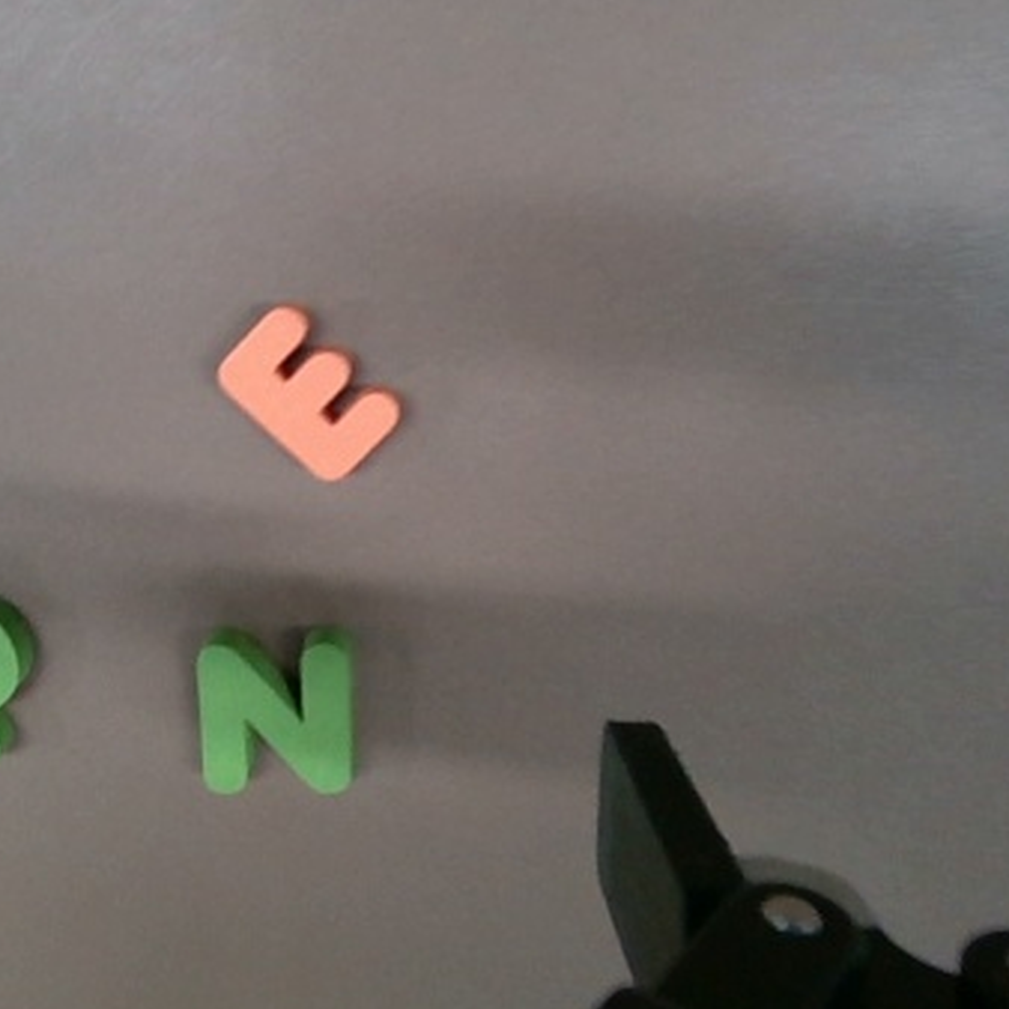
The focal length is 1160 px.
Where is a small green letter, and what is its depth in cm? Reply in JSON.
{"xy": [246, 694], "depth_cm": 22.5}
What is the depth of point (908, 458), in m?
0.220
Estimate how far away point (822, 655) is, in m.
0.227
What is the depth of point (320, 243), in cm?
22.0
